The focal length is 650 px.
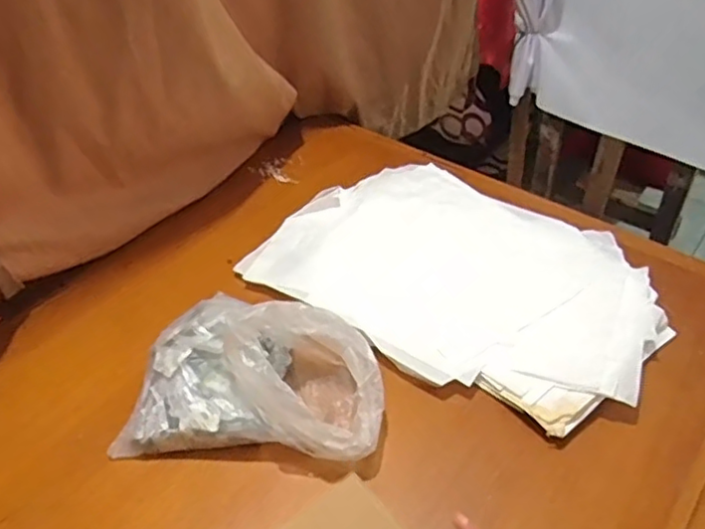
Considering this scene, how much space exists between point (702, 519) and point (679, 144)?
0.721m

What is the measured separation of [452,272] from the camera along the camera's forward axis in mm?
809

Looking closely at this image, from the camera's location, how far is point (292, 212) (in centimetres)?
91.5

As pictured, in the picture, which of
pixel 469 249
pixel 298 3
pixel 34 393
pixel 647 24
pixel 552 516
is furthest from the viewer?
pixel 647 24

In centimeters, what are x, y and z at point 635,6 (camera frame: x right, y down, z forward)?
(55.1, -50.1, 125.9)

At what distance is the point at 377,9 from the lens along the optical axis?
102.0 cm

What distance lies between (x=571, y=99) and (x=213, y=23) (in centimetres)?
67.9

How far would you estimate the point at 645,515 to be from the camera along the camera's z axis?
23.95 inches

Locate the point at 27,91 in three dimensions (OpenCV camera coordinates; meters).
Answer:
(-0.358, -0.190, 0.712)

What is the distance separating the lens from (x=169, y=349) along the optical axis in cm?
68.4

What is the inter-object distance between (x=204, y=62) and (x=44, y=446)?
47.3 cm

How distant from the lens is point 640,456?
646 mm

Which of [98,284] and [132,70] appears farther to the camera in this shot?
[98,284]

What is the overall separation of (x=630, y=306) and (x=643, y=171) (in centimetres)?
110.2

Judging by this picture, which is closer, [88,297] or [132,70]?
[132,70]

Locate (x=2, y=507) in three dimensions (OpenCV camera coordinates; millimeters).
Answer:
(-344, 239, 635)

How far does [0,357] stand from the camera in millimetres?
767

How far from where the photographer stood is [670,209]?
5.444 ft

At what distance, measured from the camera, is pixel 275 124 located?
1007mm

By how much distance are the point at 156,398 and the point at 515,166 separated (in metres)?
0.957

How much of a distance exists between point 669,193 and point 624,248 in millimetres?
891

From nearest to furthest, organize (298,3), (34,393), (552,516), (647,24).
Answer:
(552,516) < (34,393) < (298,3) < (647,24)
